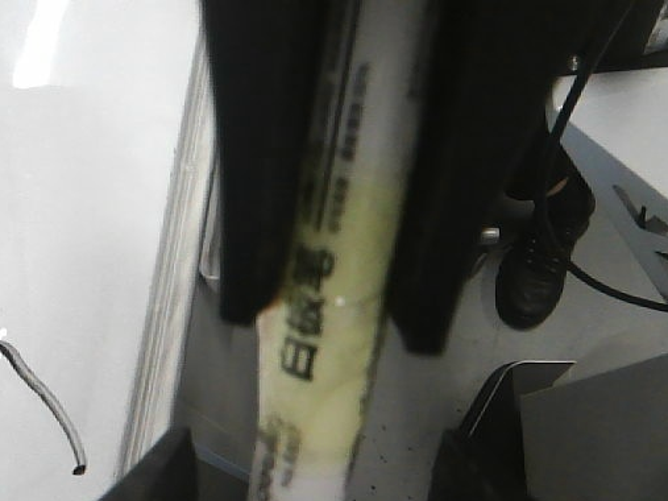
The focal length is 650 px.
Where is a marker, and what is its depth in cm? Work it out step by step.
Pixel: (320, 328)
Endpoints: (275, 303), (381, 322)
Apparent span = √((381 - 275)² + (322 - 303)²) = 108 px
True span ≈ 1.4 cm
Depth = focal length · true span / apparent span = 650 · 1.4 / 108 = 8.4 cm
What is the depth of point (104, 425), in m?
0.252
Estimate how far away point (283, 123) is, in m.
0.070
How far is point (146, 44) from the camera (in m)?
0.314
